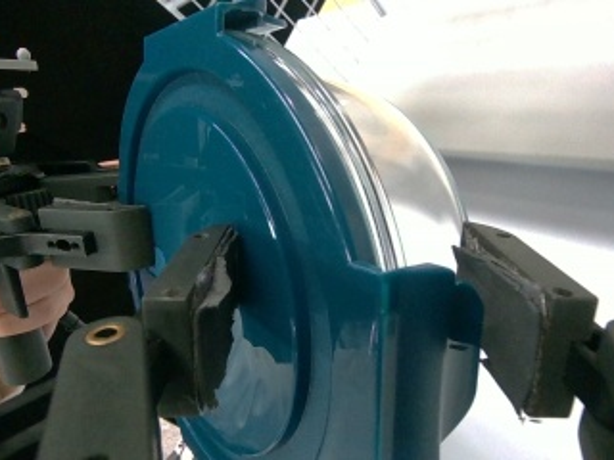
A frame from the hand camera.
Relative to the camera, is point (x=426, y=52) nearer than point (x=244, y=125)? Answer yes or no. no
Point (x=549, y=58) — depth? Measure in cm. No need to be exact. 28 centimetres
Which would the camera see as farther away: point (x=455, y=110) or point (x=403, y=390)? point (x=455, y=110)
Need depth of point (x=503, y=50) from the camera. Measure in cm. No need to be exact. 31 centimetres
